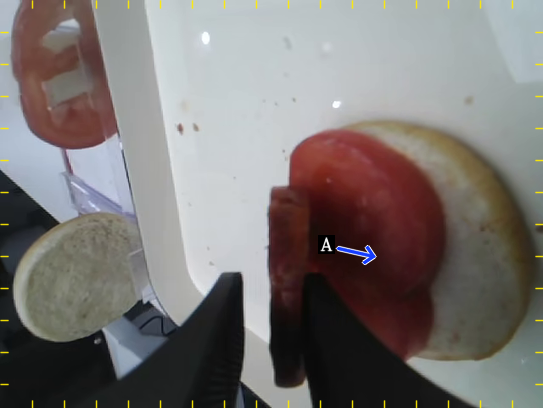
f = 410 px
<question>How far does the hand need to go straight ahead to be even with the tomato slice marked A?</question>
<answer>about 0.8 centimeters</answer>
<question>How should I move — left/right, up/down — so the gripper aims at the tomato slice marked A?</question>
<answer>right 3.2 centimeters, up 0.2 centimeters</answer>
